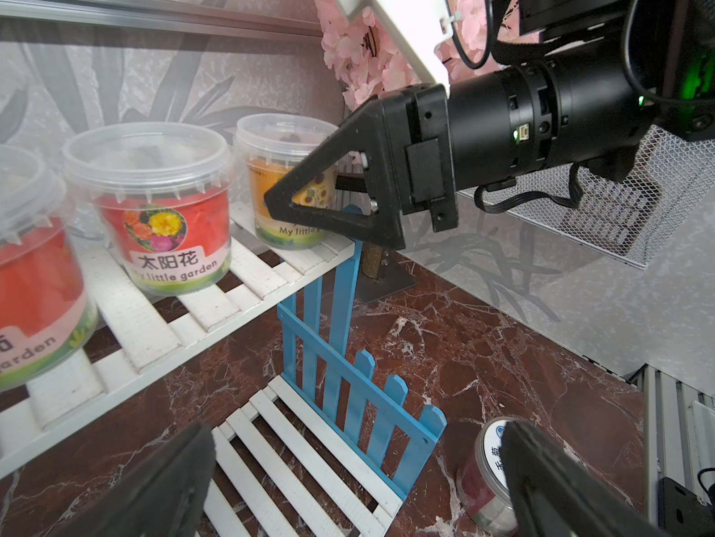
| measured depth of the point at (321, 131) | 0.20 meters |
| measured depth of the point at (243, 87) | 0.52 meters |
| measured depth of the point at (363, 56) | 0.42 meters |
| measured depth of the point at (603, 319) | 0.57 meters |
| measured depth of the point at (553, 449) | 0.08 meters |
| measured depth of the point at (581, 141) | 0.15 meters |
